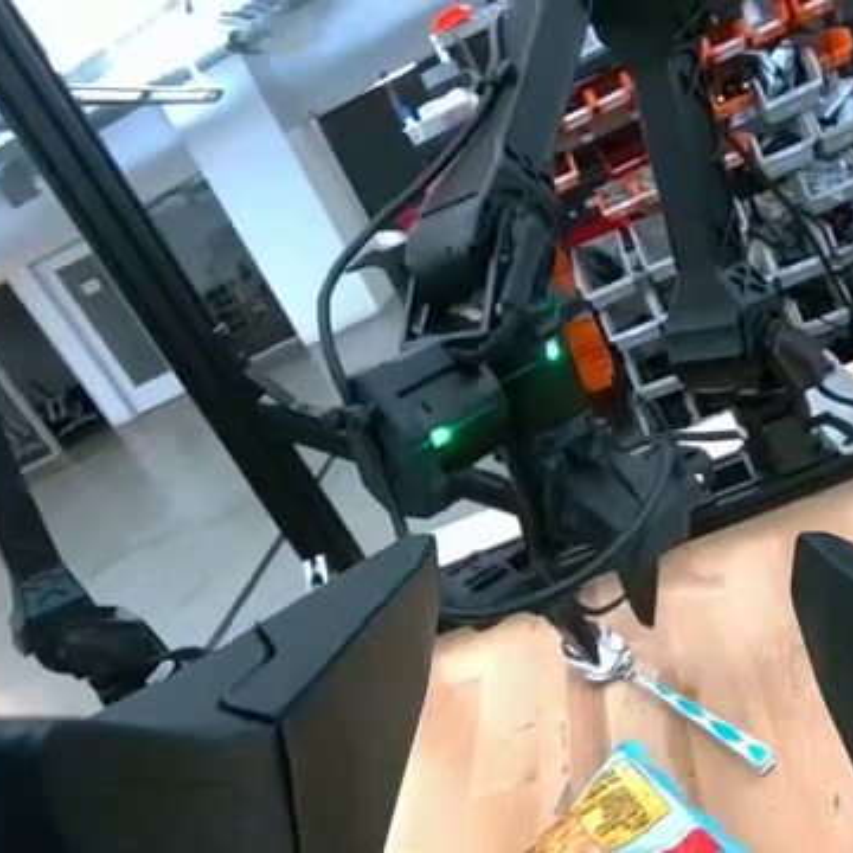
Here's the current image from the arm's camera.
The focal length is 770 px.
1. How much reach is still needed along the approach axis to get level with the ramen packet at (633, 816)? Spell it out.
Seven inches
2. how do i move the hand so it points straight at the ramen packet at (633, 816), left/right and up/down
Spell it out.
One inch right, then nine inches down
